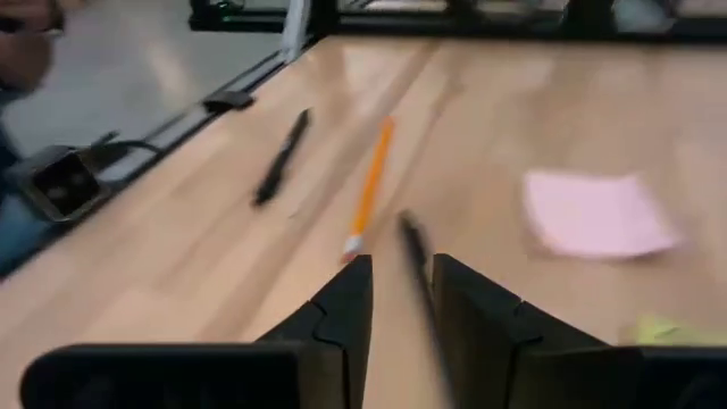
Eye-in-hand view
**Question:** Scanning the image from left to right, would you reach the black pen seen at (274,177) after or before the gripper?
**Answer:** before

**Question:** Suppose the gripper picks items starting from the bottom of the frame and working up. Which of the orange pencil seen at (354,243) or the black pen seen at (274,177) does it pick second?
**Answer:** the black pen

